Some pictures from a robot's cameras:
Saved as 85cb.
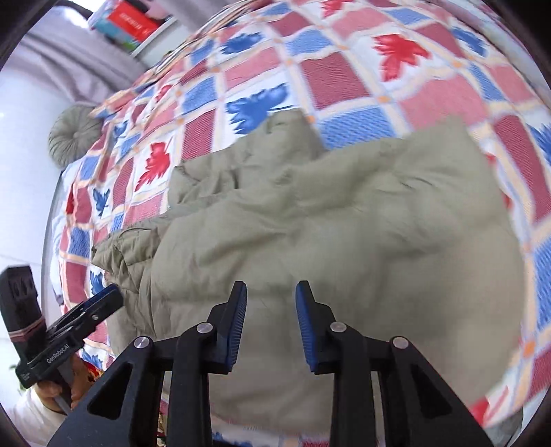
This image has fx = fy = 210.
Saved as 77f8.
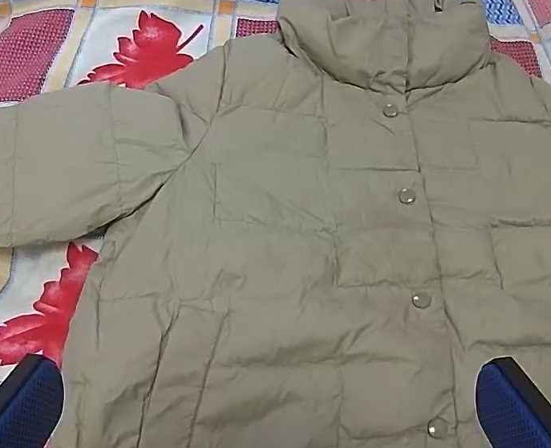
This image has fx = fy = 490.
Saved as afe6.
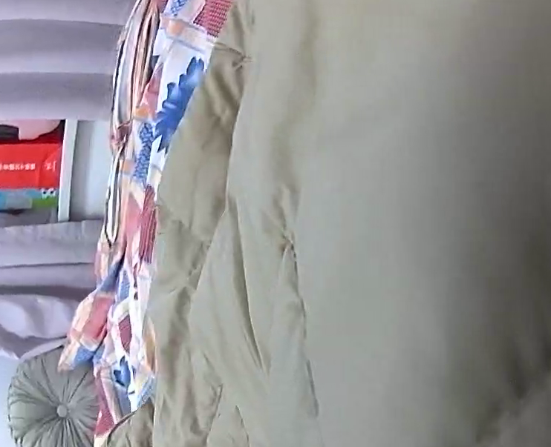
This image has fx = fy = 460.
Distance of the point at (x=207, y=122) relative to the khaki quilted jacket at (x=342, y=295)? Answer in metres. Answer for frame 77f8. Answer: 0.210 m
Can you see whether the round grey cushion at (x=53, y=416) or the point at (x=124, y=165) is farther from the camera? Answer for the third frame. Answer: the round grey cushion at (x=53, y=416)
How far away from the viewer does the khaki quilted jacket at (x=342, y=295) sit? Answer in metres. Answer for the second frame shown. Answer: 0.387 m
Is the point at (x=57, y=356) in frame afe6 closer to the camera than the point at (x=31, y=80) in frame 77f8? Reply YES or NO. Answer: NO
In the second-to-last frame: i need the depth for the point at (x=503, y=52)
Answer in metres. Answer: 0.574 m
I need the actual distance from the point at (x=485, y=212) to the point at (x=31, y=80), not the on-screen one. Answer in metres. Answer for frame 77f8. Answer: 0.500 m
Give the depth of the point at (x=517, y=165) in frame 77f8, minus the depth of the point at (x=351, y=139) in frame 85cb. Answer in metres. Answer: 0.225 m
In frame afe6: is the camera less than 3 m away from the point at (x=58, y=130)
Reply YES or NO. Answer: YES
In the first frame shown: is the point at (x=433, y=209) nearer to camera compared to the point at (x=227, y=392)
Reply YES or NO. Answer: YES
